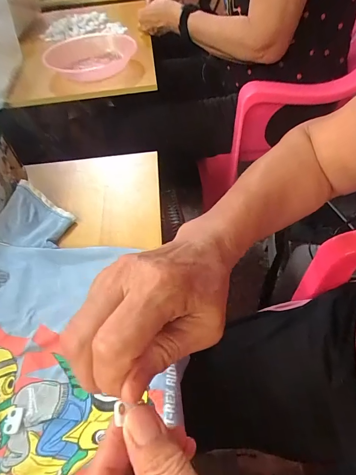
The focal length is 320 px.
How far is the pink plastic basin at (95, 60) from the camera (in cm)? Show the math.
Edges: (43, 63), (137, 45)
Actual size ≈ 21.3 cm
Size in pixels = √((137 − 43)² + (63 − 45)²) = 96 px
Distance from the camera = focal length × actual size / size in pixels = 320 × 21.3 / 96 = 71.0 cm
